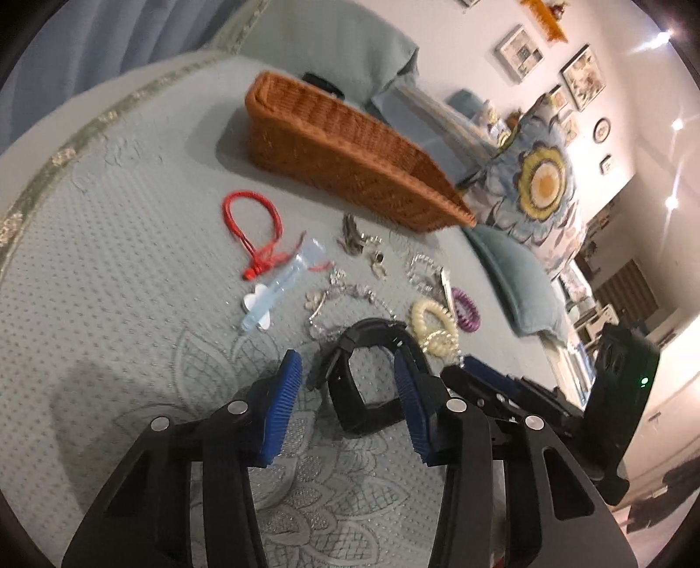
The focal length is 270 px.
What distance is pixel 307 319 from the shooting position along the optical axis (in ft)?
0.520

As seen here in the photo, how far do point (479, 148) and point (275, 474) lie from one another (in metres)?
0.742

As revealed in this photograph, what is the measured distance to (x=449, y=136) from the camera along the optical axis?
2.055 ft

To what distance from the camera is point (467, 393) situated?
0.162 m

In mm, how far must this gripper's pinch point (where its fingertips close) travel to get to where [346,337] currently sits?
14

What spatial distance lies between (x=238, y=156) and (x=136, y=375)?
0.678ft

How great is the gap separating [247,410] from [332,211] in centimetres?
20.2

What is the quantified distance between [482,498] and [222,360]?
118 mm

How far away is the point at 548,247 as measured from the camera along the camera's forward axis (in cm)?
57.6

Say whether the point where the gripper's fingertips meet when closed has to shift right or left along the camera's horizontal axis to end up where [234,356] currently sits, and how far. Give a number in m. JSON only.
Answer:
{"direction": "left", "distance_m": 0.055}

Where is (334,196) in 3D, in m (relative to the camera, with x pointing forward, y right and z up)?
(0.261, -0.015, 0.094)

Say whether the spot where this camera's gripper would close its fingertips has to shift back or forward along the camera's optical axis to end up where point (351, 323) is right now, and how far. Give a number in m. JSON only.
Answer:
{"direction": "forward", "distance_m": 0.046}

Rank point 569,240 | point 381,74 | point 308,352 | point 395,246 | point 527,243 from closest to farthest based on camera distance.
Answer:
point 308,352 → point 395,246 → point 527,243 → point 569,240 → point 381,74

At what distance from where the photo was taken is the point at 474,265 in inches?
16.96

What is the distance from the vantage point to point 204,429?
6.3 cm

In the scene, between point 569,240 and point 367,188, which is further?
point 569,240

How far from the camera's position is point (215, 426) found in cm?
6.5

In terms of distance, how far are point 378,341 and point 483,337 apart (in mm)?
174

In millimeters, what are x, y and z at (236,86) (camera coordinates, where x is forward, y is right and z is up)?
(343, -198, 357)

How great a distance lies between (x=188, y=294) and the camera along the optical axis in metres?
0.122

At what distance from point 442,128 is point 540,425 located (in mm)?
815

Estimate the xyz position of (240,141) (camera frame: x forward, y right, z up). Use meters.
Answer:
(0.232, -0.112, 0.153)

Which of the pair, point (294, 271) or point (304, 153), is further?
point (304, 153)

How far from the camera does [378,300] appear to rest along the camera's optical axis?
0.668 ft

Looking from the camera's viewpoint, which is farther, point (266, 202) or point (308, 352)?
point (266, 202)

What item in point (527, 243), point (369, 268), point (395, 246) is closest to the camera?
point (369, 268)

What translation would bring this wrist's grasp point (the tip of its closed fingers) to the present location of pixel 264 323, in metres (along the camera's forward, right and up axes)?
(0.006, -0.044, 0.017)
